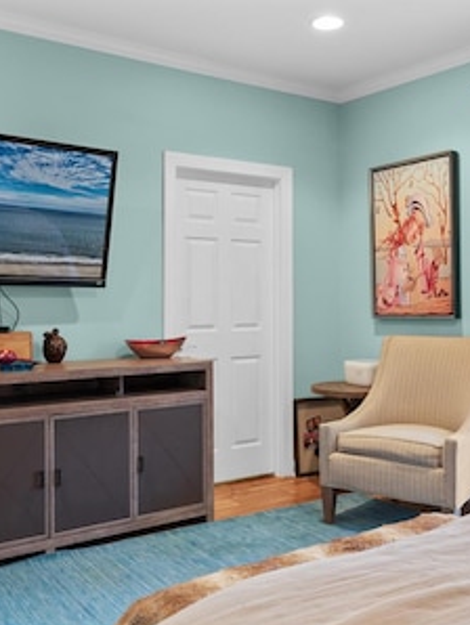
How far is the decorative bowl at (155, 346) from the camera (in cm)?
399.0
